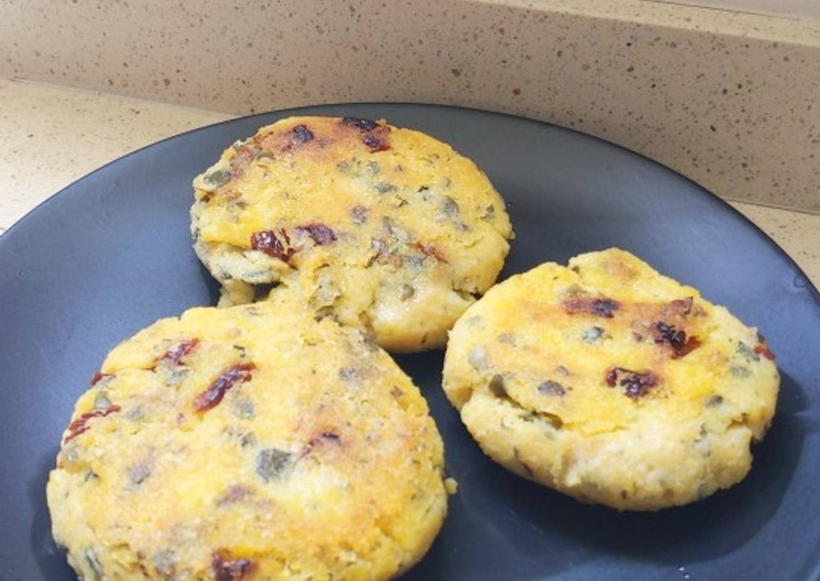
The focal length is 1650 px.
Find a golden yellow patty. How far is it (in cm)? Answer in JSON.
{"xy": [248, 457], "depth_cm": 35.1}
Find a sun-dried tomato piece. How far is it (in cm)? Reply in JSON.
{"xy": [223, 386], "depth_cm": 36.6}
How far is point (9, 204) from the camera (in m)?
0.469
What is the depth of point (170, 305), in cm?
41.3
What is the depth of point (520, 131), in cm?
45.1
